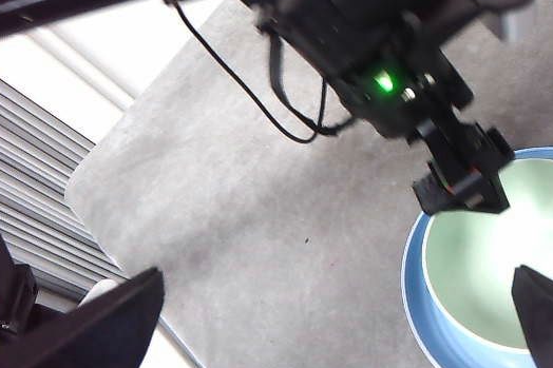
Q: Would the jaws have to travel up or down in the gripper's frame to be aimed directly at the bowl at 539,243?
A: You'd move down.
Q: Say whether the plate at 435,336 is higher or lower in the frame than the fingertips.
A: The plate at 435,336 is lower in the frame.
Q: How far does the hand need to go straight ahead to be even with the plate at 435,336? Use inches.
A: About 7.1 inches.
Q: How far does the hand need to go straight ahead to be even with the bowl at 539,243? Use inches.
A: About 8.6 inches.
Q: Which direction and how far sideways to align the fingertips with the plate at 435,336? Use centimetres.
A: 7.2 centimetres right, more or less.
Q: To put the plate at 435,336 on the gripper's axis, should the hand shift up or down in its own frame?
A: Go down.
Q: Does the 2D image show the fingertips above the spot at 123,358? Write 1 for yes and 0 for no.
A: 1.
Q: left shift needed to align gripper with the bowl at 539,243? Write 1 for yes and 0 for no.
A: 0
